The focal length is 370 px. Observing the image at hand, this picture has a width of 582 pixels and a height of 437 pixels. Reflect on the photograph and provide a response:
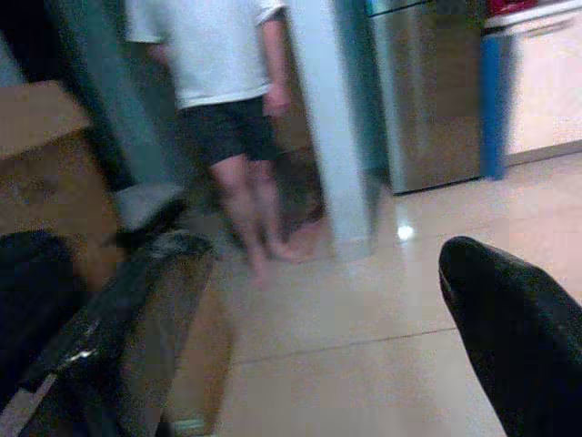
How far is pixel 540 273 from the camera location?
7.7 cm

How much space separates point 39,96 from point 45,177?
0.200 meters

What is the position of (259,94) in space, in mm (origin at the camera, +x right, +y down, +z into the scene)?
(-109, -388, 1164)

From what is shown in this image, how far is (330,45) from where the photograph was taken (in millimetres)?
1062

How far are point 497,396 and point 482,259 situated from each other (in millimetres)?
31

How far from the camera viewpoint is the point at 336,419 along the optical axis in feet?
2.769

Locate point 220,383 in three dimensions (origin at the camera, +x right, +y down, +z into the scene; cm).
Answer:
(-19.2, 43.1, 96.1)

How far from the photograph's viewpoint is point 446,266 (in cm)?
11.0

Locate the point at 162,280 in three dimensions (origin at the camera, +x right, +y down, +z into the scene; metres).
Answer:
(-0.026, 0.013, 0.074)

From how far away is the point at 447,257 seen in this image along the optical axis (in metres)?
0.107

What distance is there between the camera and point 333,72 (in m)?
1.090

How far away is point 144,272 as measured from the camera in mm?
73

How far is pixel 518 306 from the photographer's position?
70 mm

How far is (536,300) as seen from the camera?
0.217ft
